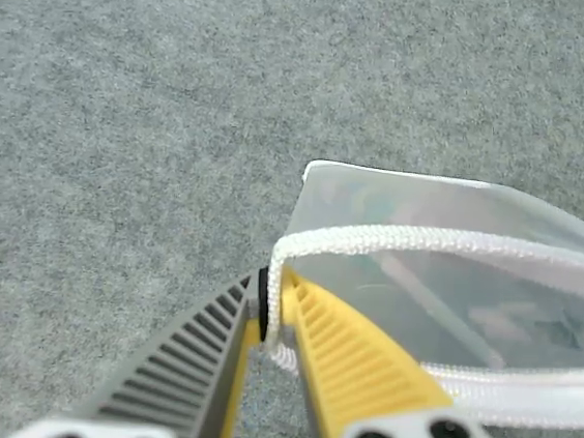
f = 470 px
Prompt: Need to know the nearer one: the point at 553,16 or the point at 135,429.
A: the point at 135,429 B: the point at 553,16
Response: A

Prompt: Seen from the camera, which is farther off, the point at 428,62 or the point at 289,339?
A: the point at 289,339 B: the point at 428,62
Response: B

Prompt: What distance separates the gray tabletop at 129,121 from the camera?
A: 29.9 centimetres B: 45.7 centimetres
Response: A

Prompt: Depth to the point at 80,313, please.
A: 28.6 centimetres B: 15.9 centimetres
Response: A

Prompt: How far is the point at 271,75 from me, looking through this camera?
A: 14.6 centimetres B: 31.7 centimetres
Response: B

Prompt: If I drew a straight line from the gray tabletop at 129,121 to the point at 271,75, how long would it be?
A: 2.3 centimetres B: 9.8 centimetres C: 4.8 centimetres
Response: B

